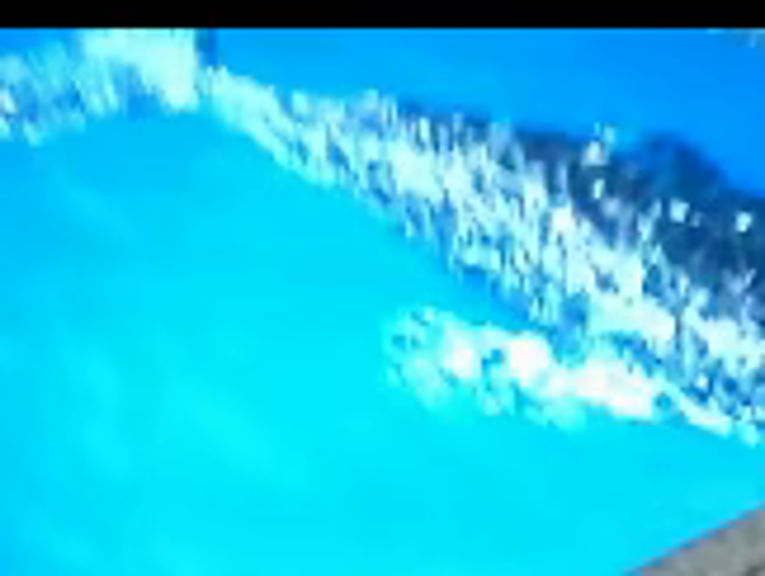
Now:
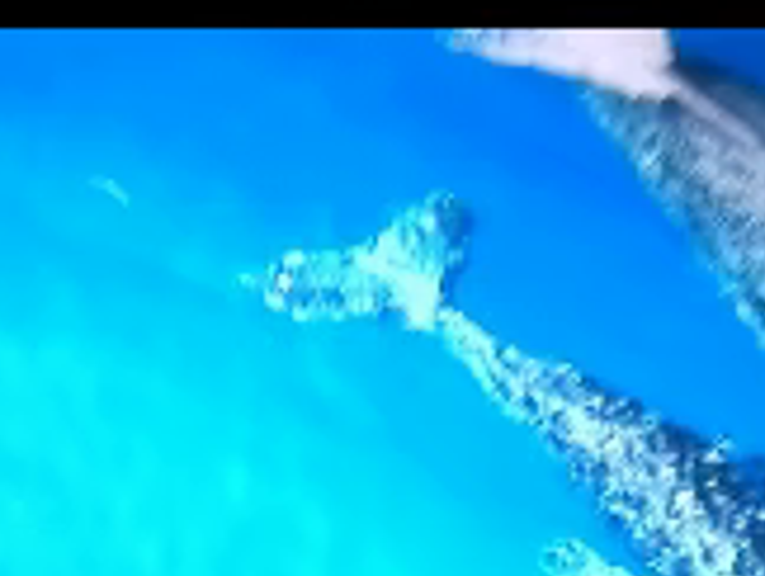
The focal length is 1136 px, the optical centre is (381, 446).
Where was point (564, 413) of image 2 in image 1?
[384, 156]
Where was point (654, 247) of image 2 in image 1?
out of view
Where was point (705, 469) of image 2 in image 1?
[586, 175]
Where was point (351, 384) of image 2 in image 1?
[115, 201]
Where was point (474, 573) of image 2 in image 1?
[308, 388]
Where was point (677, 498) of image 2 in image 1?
[553, 221]
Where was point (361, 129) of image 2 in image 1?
out of view
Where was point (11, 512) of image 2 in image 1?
out of view
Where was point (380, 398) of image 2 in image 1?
[152, 208]
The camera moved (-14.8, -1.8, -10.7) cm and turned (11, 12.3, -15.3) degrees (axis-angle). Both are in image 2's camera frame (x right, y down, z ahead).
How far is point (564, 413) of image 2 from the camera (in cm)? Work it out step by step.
Match in image 1: (384, 156)
Lens distortion: small
Corrected for the turn = (384, 156) rotated by (-11, -12.3, 15.3) degrees = (190, 354)
Shift in x = 190 - 564 = -374 px
Pixels from centre = 190 - 381 = -191 px
Depth = (focal length * move right - pixels from centre * move ahead) / shift = (1136 * (-14.8) - (-191) * (-10.7)) / (-374) = (-16812.8 - 2043.7) / (-374) = -18856.5 / (-374) = 50.4 cm
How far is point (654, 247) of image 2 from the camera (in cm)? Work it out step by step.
Match in image 1: out of view, so can't triangulate
Depth ~ 53.7 cm
